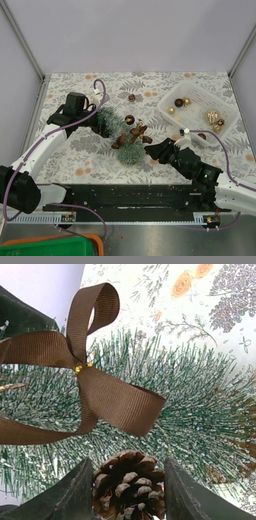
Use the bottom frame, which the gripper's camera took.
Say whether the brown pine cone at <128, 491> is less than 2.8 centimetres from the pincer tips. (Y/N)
Y.
